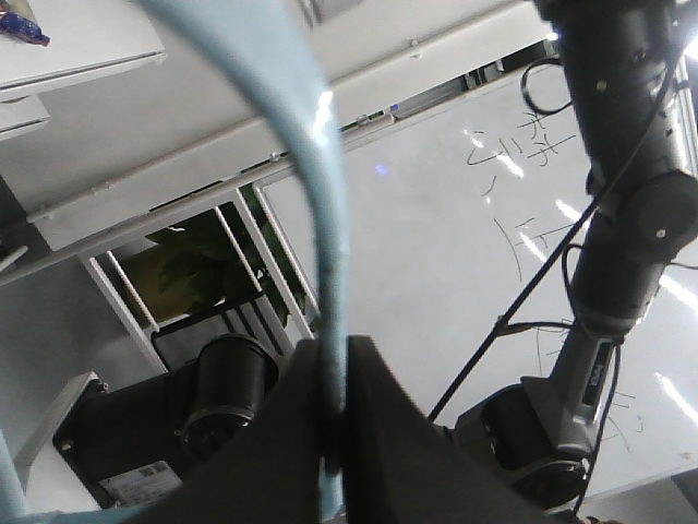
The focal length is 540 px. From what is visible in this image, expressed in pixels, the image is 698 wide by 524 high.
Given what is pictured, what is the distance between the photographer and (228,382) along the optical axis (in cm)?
42.7

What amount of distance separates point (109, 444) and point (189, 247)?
1387mm

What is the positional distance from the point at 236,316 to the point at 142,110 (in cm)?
58.0

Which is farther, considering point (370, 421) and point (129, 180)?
point (129, 180)

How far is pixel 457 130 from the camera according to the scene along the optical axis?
3.556ft

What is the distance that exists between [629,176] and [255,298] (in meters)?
0.950

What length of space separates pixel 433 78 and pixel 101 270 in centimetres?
91.2

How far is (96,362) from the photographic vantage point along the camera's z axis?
1732 millimetres

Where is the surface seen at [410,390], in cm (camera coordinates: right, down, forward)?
(17.6, 36.1, 128.7)

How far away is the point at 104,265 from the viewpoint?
1.285 meters

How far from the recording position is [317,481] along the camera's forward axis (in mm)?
68

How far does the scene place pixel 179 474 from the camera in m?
0.445

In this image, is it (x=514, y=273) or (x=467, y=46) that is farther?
(x=467, y=46)

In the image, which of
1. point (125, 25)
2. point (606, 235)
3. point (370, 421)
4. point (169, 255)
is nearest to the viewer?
point (370, 421)

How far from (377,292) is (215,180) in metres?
0.547

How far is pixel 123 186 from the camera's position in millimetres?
1441

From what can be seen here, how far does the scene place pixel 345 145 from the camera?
1.161 meters

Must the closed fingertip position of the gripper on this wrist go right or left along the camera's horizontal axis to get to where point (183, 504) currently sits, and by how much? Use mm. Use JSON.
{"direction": "left", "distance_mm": 17}

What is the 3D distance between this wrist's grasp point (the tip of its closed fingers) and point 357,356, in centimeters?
1.8

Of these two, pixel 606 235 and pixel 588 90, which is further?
pixel 606 235

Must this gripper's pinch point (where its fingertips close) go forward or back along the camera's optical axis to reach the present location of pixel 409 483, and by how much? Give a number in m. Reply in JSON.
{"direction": "back", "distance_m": 0.054}

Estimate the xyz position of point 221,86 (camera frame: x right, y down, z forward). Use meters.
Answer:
(-0.287, -0.380, 1.350)

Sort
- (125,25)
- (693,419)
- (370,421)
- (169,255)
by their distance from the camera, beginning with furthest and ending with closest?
(169,255) → (693,419) → (125,25) → (370,421)

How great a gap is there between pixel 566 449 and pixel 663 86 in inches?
11.65

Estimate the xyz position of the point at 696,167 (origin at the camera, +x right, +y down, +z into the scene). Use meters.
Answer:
(0.734, -0.146, 1.107)

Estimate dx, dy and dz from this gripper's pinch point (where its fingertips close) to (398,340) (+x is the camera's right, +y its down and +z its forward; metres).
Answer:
(0.143, 0.204, 1.123)

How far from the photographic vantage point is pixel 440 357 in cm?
125.6
